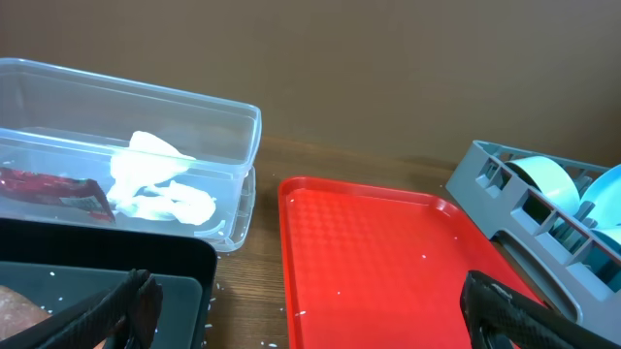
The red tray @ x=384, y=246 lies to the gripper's right.
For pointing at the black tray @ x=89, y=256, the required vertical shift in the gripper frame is down.
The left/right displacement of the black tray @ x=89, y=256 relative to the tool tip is 19.1 cm left.
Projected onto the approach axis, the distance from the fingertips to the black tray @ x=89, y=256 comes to 14.0 cm.
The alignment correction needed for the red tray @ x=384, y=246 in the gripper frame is 9.4 cm right and 18.4 cm down.
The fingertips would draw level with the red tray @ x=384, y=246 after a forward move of 24.7 cm.
